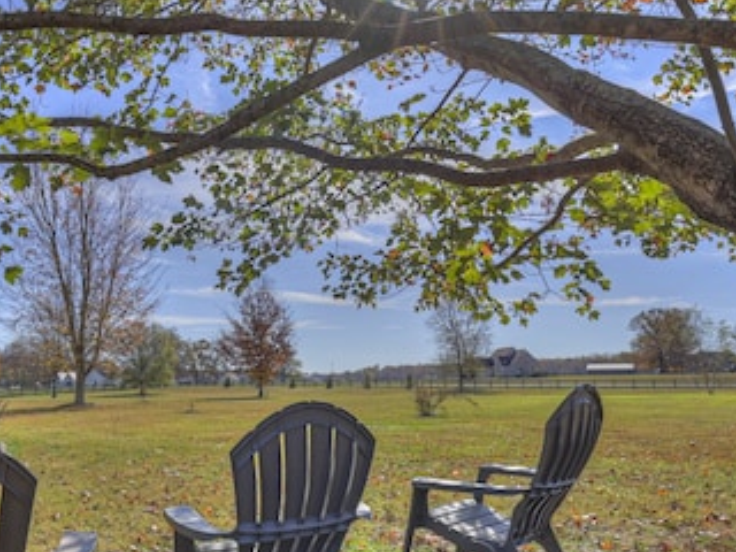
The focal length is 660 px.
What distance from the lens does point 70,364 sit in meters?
28.1

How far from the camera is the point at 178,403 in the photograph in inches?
1174

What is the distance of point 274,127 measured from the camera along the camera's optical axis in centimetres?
446

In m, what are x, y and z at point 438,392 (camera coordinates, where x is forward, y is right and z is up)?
(22.64, 2.15, -3.93)

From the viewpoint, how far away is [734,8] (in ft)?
20.4

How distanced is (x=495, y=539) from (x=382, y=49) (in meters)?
2.80

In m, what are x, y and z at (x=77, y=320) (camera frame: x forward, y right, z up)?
(26.11, -12.39, -1.90)

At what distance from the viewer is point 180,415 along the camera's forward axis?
21892mm

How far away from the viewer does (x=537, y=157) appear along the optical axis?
6591 millimetres

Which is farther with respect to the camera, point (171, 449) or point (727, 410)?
point (727, 410)

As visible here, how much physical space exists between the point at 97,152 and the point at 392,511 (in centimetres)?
506

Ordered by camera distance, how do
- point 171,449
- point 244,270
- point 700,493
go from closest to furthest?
point 244,270, point 700,493, point 171,449

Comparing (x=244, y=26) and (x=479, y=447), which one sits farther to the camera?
(x=479, y=447)

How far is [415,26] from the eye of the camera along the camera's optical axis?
3.18 meters

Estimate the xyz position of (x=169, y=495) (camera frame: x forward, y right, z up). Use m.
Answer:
(7.43, -2.39, -2.62)

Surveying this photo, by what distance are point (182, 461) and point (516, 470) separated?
22.7ft

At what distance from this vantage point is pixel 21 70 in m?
4.90

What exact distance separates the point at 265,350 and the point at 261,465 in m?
37.7

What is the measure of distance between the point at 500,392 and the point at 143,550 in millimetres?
39670

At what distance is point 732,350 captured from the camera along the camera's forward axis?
6672 cm

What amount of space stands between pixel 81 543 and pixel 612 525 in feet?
17.2

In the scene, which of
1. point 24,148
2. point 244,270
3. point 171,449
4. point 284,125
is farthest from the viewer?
point 171,449
